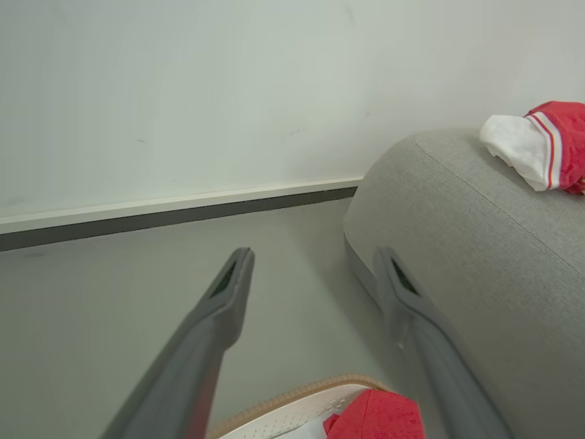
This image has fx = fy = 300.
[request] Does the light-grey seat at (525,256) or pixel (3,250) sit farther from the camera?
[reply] pixel (3,250)
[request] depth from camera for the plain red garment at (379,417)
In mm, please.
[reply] 308 millimeters
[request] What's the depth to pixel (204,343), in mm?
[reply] 71 millimeters
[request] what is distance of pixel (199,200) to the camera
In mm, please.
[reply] 629 millimeters
